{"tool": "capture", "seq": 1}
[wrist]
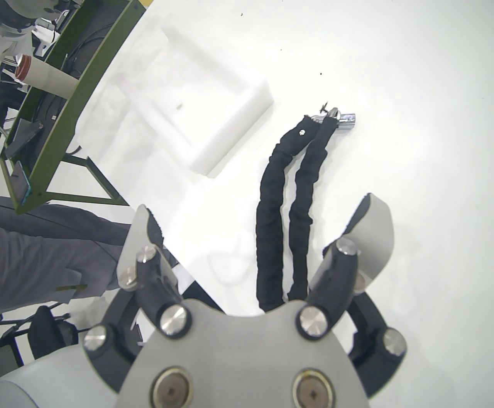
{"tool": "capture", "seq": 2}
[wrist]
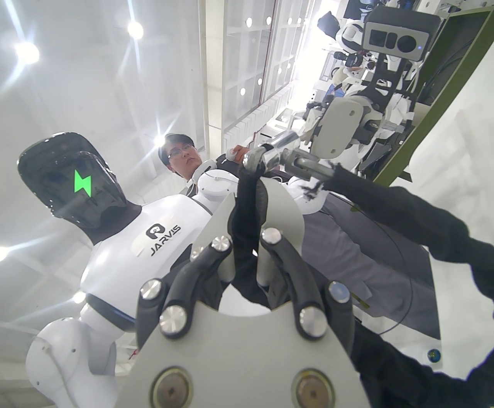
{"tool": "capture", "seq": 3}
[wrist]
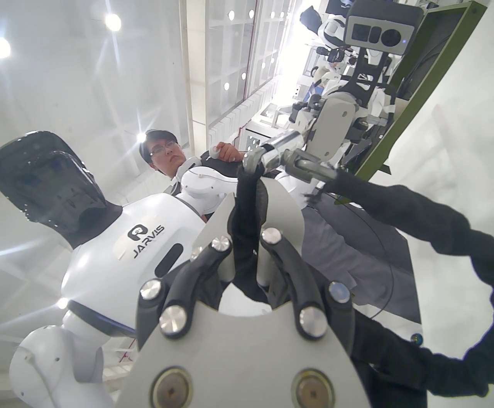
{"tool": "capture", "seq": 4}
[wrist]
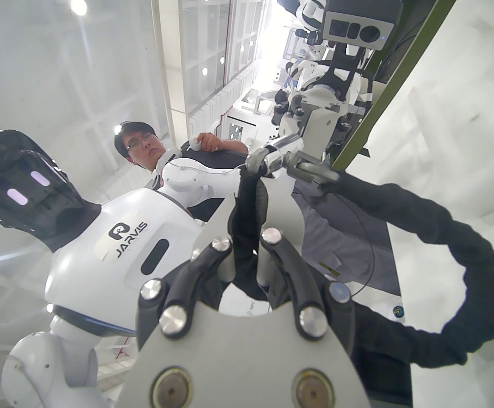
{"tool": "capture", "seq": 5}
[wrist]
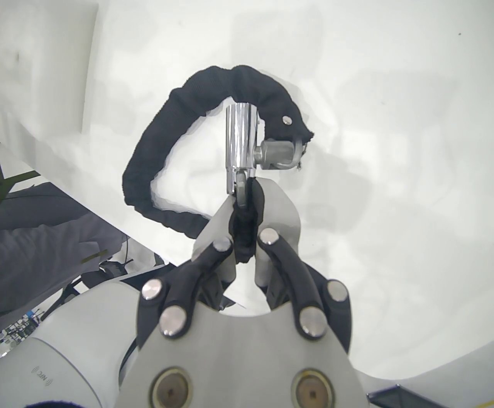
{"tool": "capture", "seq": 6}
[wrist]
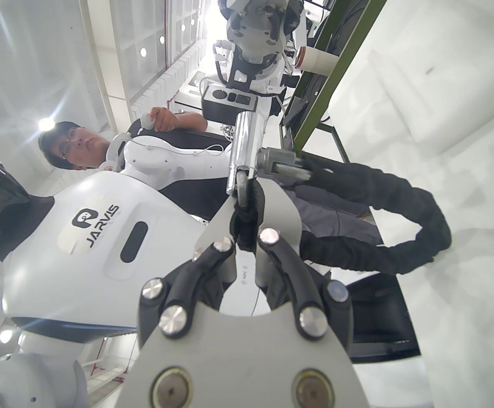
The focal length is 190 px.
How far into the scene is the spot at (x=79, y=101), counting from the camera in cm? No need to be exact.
345
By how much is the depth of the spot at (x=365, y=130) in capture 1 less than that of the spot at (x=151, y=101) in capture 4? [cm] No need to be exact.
386
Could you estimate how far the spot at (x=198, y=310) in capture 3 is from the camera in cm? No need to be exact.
6
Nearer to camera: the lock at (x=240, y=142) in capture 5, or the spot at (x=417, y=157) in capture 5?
lock at (x=240, y=142) in capture 5
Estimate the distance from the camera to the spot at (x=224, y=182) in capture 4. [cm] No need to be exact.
54
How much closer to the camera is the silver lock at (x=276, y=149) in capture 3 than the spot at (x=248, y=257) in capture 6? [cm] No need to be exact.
31
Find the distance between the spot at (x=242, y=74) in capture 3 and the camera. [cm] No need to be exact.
600
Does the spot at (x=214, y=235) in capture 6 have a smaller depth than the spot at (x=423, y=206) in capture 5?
Yes.
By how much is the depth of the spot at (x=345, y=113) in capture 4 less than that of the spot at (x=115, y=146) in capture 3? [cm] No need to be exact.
316
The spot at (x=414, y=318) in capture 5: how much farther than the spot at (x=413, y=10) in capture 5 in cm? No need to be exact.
9
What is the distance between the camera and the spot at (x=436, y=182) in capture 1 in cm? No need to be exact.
20
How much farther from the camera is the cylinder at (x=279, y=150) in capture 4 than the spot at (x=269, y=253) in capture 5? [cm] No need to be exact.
4
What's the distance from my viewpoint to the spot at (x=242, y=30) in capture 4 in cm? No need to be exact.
573
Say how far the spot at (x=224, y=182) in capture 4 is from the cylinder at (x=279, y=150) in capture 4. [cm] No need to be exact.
43
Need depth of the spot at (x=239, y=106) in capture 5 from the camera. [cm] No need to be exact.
10
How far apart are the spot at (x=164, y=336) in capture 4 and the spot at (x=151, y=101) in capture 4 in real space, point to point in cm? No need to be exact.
508
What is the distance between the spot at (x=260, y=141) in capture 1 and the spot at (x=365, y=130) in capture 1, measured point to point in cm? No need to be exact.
14
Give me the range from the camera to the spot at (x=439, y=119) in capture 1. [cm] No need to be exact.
21
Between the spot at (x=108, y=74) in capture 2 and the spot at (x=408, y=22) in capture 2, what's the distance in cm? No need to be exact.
370
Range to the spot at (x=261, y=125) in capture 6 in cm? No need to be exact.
12
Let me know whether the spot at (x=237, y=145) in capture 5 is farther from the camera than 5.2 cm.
Yes.
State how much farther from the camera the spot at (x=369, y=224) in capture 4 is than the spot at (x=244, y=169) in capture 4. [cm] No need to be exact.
68
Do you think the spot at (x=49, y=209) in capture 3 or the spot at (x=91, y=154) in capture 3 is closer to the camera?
spot at (x=49, y=209) in capture 3
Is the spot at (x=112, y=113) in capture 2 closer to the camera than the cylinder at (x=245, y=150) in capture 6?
No.
